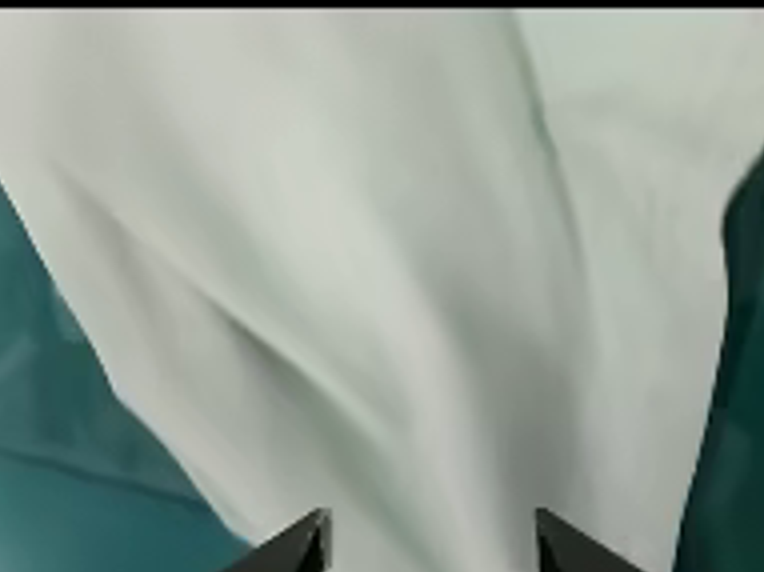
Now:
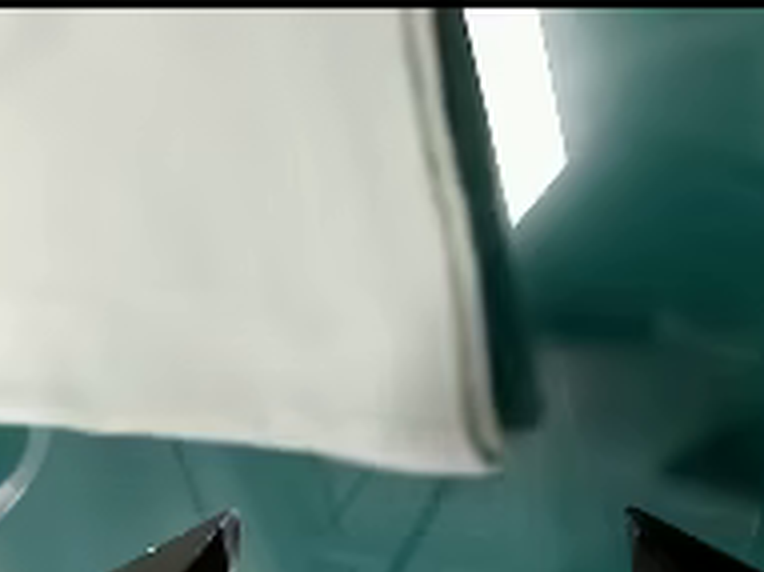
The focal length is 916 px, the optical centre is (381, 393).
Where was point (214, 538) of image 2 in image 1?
on the gripper
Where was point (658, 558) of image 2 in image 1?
on the gripper
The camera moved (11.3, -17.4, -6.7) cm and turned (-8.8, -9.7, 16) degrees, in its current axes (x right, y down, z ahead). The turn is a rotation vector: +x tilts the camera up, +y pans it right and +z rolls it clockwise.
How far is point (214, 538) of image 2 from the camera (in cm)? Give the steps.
Match in image 1: it moves with the camera, so can't triangulate
Depth ~ 15.4 cm
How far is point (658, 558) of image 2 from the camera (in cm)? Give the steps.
Match in image 1: it moves with the camera, so can't triangulate
Depth ~ 16.4 cm
